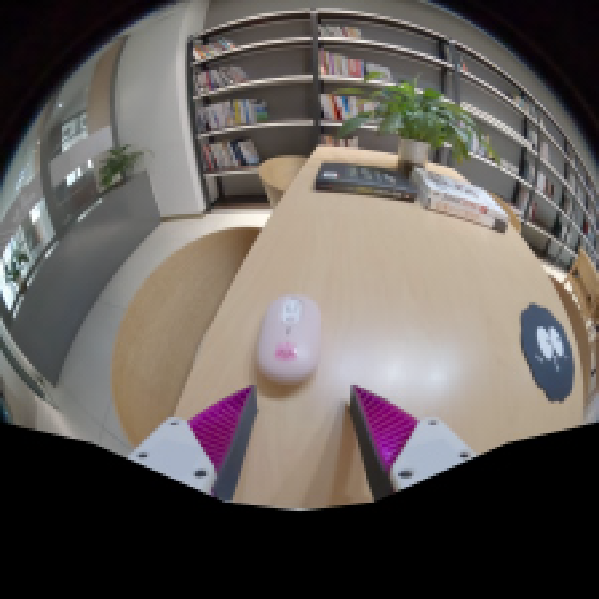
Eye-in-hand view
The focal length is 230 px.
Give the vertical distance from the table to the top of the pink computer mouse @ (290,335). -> 0.036 metres
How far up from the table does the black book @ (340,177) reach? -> 0.031 metres
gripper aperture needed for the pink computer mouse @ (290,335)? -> 0.054 metres
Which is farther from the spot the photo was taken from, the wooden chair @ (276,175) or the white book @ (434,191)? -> The wooden chair
